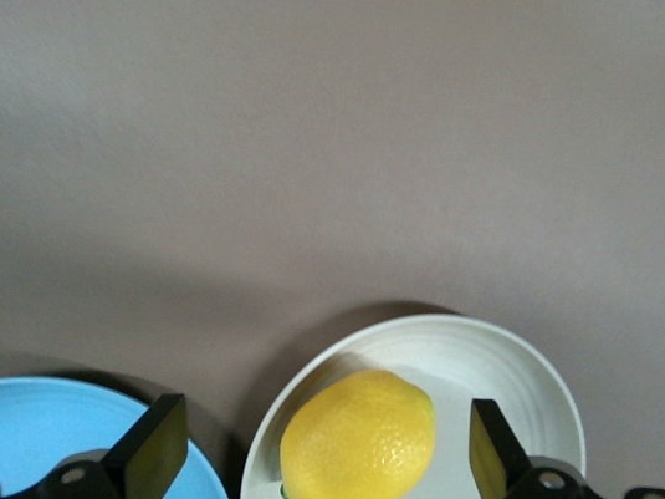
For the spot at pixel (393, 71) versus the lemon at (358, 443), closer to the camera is the lemon at (358, 443).
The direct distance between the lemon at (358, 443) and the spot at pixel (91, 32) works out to twenty-four centimetres.
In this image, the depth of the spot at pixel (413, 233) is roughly twenty-seven centimetres.
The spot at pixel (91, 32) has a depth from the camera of twenty-four centimetres.
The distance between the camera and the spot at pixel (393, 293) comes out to twenty-eight centimetres.
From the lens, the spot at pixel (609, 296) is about twenty-nine centimetres away.
